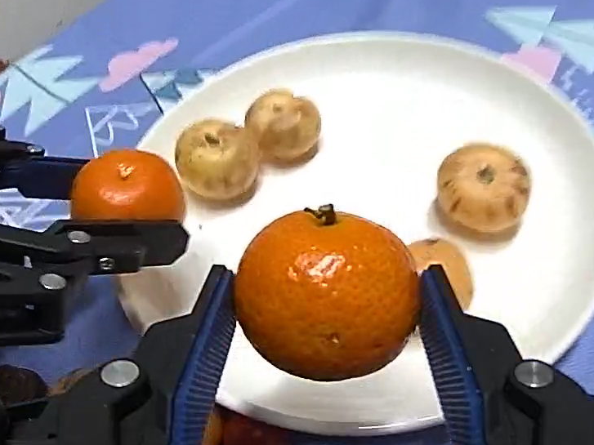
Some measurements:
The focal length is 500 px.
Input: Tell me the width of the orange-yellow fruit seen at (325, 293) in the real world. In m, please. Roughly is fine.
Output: 0.04 m
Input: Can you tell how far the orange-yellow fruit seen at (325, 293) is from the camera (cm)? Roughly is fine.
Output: 10 cm
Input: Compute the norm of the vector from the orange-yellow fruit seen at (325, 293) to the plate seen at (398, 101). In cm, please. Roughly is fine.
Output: 23 cm
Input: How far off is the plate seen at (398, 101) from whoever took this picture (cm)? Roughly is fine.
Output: 32 cm
